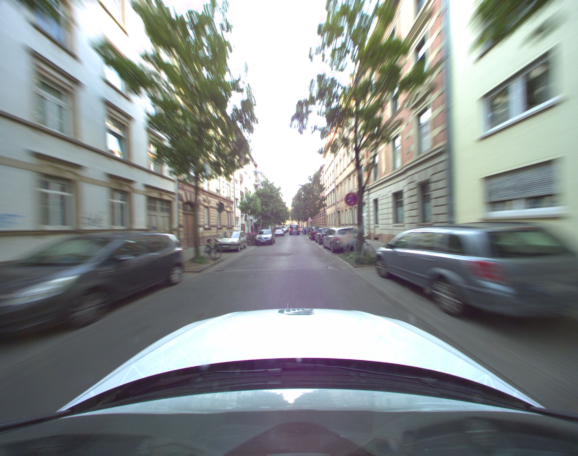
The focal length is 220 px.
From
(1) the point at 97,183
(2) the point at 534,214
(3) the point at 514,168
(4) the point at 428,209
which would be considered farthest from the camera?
(4) the point at 428,209

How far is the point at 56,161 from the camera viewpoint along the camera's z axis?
7.56 m

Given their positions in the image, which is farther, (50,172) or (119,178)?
(119,178)

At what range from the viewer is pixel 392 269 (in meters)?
5.54

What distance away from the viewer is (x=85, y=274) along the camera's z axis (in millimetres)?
3720

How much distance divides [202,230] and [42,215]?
1210 centimetres

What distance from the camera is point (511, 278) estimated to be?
2.89 m

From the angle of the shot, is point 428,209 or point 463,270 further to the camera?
point 428,209

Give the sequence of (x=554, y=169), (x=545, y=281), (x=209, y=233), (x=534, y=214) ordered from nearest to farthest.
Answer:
(x=545, y=281), (x=554, y=169), (x=534, y=214), (x=209, y=233)

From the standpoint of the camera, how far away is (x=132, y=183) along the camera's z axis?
1114 centimetres

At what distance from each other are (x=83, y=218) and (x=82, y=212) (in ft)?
0.77

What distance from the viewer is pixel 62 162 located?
25.2 ft

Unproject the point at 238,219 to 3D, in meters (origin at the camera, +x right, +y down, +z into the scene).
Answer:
(-8.29, -1.13, 32.93)

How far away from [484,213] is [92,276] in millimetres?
11158

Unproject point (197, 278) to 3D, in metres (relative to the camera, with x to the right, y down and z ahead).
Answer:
(-3.16, 1.68, 7.16)

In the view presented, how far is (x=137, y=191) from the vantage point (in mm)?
11538

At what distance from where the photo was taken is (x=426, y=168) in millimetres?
10525

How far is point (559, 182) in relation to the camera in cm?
545

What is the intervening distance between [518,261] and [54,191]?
494 inches

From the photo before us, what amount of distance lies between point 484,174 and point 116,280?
11.0 metres

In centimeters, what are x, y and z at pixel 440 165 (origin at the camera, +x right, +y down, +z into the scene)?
(649, -267, 951)

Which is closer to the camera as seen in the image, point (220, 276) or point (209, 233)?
point (220, 276)

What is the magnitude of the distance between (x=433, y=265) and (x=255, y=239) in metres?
17.4
